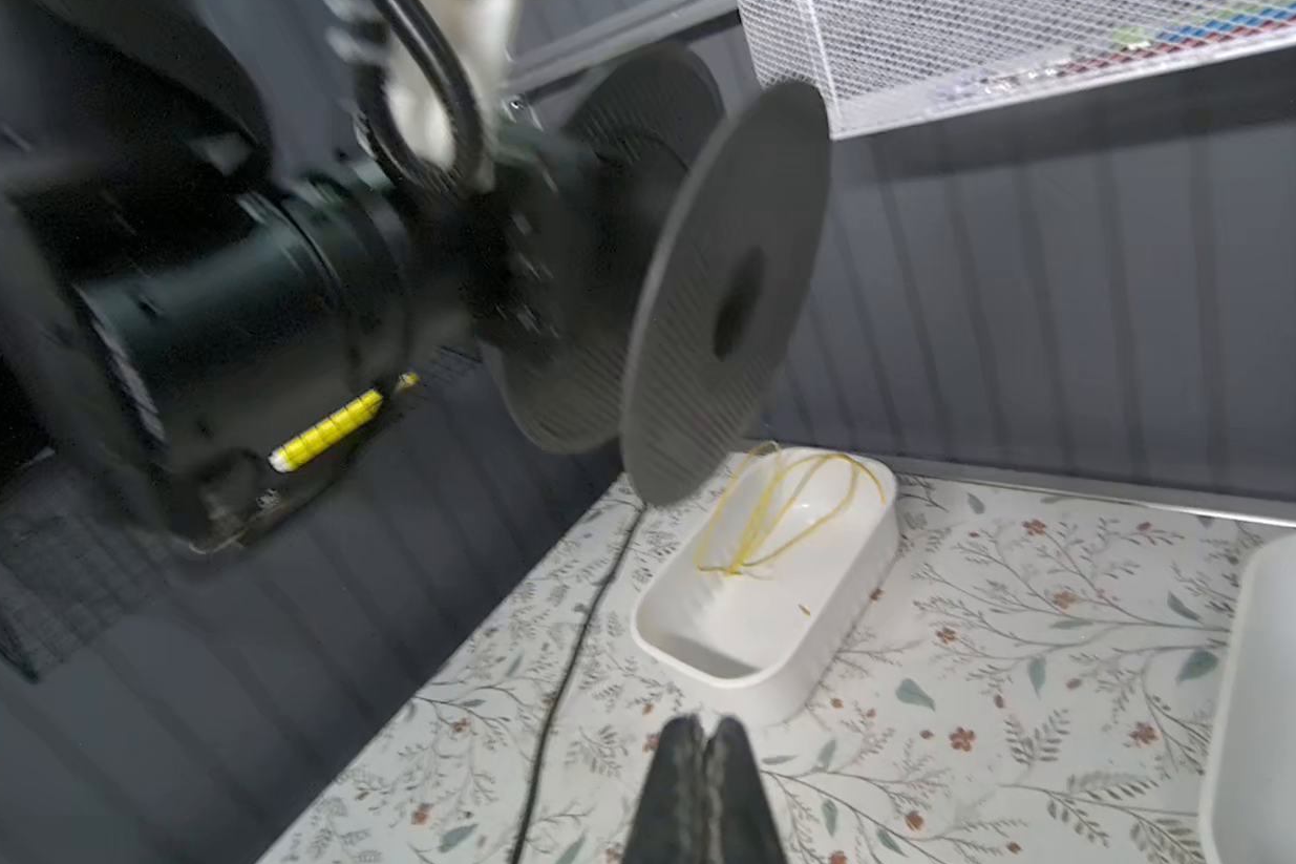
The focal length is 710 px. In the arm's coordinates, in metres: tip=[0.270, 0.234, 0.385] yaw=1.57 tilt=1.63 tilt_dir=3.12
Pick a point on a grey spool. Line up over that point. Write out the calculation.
Grey spool: at (739, 241)
Going straight down, the gripper lands: below the picture
Gap right in the picture ≈ 0.019 m
Gap up in the picture ≈ 0.229 m
Picture right, in the arm's axes = (cos(yaw), sin(yaw)) = (cos(1.57), sin(1.57)) = (0.001, 1.000)
Picture up, in the arm's axes = (-sin(yaw), cos(yaw)) = (-1.000, 0.001)
Move = gap right · picture right + gap up · picture up = 0.019 · (0.001, 1.000) + 0.229 · (-1.000, 0.001) = (-0.229, 0.019) m
Target = tip + move = (0.270, 0.234) + (-0.229, 0.019) = (0.041, 0.253) m
Length of the move = √((-0.229)² + 0.019²) = 0.230 m
Lined up already (within 0.02 m)? 0.230 ≥ 0.02, so no
